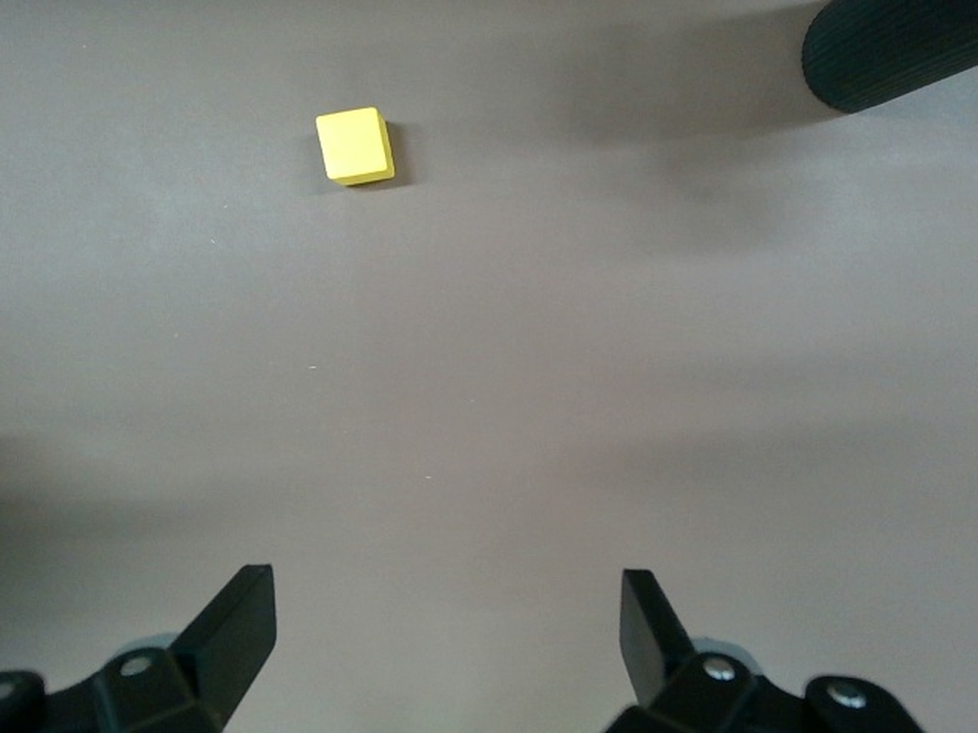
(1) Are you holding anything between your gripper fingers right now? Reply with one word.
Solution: No
(2) Looking at this photo, what's the depth of the black cylinder located at (896, 54)? [cm] Round it.
Solution: 40
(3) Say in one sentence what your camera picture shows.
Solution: The picture shows a yellow block and part of a dark, ridged cylinder on a plain grey surface, with my open black gripper fingers at the bottom.
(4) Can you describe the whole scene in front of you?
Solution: I'm looking at a plain grey surface with a small yellow block sitting on it towards the upper left. A dark cylindrical object with a ridged texture comes into view at the top right corner. My two black gripper fingers are visible at the bottom left and bottom right, with soft shadows across the surface.
